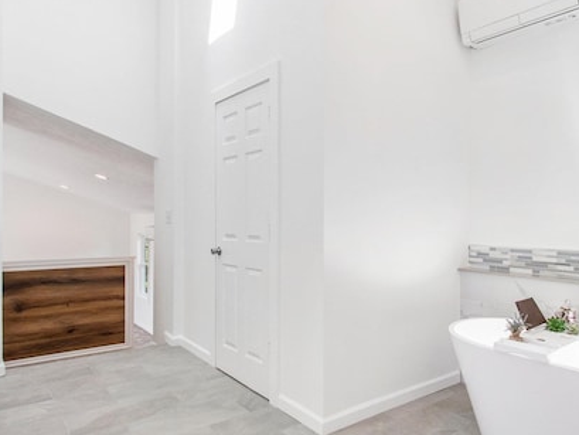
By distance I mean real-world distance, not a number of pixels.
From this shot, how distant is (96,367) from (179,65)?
2.57 meters

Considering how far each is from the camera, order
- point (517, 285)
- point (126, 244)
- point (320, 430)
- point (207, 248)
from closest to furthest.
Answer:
point (320, 430)
point (517, 285)
point (207, 248)
point (126, 244)

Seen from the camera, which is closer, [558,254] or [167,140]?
[558,254]

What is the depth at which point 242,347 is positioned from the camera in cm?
316

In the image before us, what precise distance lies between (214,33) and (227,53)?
11.5 inches

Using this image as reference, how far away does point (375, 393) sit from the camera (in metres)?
2.67

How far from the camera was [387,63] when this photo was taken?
273 cm

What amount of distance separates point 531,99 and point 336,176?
149cm

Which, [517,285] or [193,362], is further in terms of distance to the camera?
[193,362]

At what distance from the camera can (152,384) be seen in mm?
3235

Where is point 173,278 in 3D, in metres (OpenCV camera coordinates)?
(-1.01, 0.53, 4.13)

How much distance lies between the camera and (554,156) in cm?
278

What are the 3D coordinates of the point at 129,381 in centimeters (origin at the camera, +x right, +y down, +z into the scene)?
(-110, 114, 330)

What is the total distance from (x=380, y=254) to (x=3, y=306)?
10.9 ft

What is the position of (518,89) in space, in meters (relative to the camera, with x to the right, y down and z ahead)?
(1.53, -0.85, 2.95)

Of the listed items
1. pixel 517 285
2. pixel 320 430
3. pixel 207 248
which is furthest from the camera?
pixel 207 248

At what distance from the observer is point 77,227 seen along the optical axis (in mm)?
8527

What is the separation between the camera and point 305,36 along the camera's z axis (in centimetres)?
256

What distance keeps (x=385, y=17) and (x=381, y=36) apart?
0.12m

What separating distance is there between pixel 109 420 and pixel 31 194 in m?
6.58

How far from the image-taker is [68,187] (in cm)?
776

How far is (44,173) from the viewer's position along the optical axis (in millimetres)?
7089
